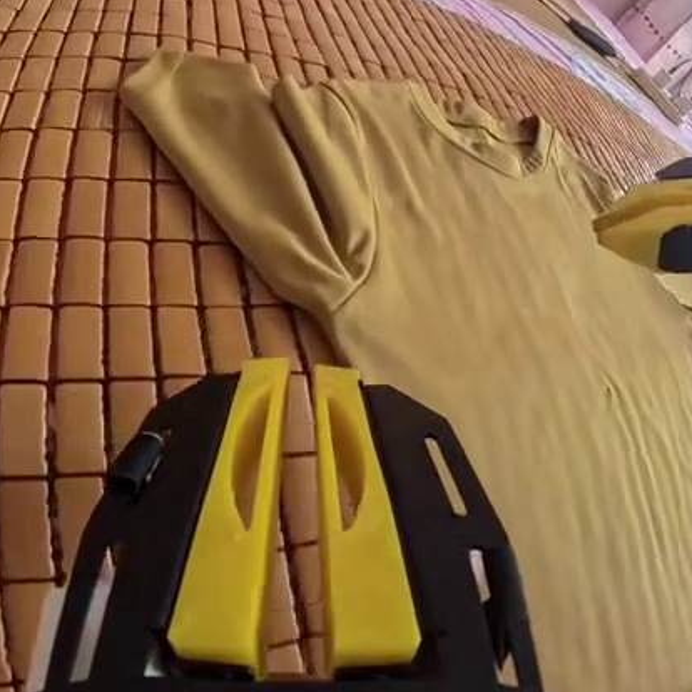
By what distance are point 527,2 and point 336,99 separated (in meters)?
0.920

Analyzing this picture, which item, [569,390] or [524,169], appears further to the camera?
[524,169]

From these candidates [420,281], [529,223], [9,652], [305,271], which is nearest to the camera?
[9,652]

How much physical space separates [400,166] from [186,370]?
0.229m

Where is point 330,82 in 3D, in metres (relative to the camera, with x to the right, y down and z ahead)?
(-0.010, -0.200, 0.327)

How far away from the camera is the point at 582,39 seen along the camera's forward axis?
932 millimetres

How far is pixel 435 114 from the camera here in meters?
0.394

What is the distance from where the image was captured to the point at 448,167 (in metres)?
0.371

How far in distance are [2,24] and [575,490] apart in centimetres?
52.7

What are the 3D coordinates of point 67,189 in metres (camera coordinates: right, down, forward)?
(-0.147, -0.085, 0.217)

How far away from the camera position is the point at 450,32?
21.30 inches

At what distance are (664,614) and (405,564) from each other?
0.346m

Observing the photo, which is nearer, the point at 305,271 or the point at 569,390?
the point at 305,271

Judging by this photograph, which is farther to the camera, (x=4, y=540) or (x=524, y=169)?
(x=524, y=169)

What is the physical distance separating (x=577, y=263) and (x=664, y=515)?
0.230 metres

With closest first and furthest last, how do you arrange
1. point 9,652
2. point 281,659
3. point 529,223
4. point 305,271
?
point 9,652, point 281,659, point 305,271, point 529,223

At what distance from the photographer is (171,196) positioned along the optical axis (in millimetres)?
242

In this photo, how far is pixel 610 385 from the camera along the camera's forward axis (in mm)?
344

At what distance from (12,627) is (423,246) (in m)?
0.306

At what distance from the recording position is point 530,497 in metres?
0.259

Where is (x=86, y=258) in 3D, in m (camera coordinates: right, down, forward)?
(-0.126, -0.044, 0.205)

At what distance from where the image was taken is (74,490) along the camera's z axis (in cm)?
16.1

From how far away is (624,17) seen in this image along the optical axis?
1569mm
